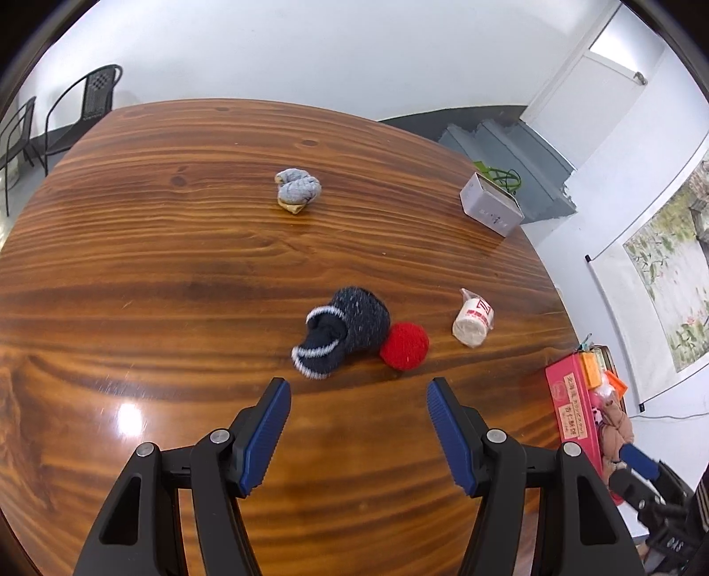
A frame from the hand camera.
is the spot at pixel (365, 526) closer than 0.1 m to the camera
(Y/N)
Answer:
N.
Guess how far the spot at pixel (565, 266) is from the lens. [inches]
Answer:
I'd say 44.9 in.
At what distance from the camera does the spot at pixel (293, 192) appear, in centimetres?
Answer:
The depth is 27.2 cm.
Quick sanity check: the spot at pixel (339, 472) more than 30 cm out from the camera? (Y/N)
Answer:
N.
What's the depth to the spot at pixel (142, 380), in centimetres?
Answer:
15.6 cm.
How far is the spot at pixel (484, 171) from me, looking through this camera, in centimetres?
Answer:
Around 111.7 cm.
